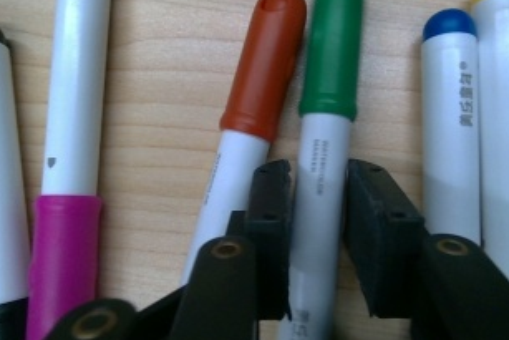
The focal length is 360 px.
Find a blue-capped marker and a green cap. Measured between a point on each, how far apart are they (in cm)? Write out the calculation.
Blue-capped marker: pixel (450, 123), depth ≈ 9.9 cm
Green cap: pixel (332, 58), depth ≈ 10.2 cm
Offset in the image plane ≈ 3.7 cm
Depth offset = 10.2 - 9.9 = 0.3 cm
Distance = √(offset in the image plane² + depth offset²) = √(3.7² + 0.3²) = 3.7 cm
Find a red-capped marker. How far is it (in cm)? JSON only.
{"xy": [254, 98], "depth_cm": 10.4}
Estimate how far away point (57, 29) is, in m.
0.110
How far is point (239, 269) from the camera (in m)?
0.061
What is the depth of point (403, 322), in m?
0.107
